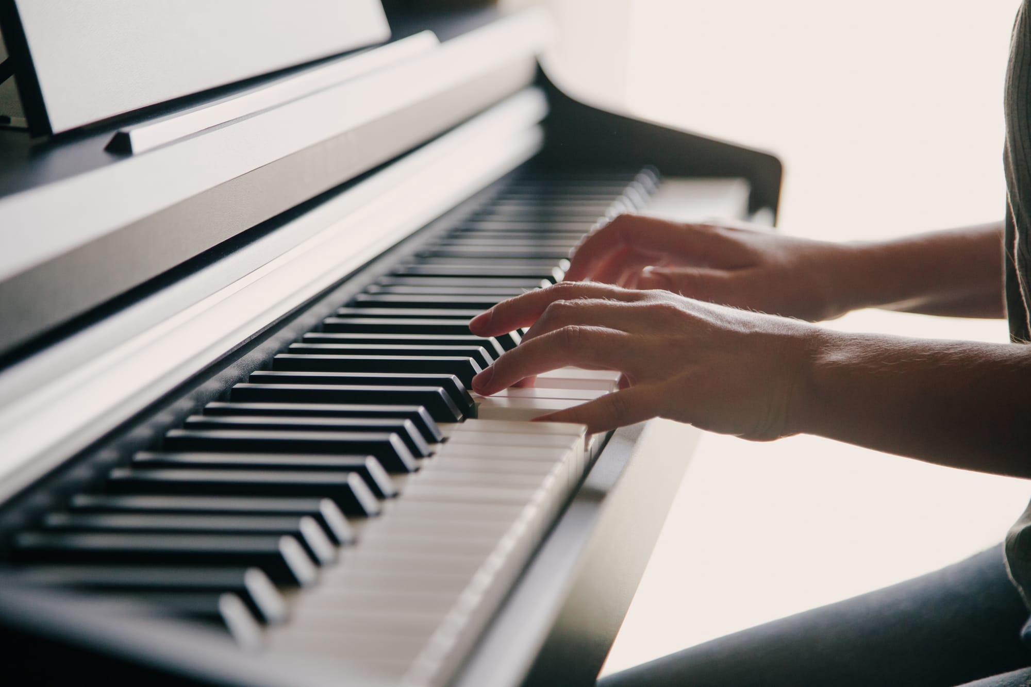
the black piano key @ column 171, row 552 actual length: 8.6 cm
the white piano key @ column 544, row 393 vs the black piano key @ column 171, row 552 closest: the black piano key
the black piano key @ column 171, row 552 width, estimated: 0.8 cm
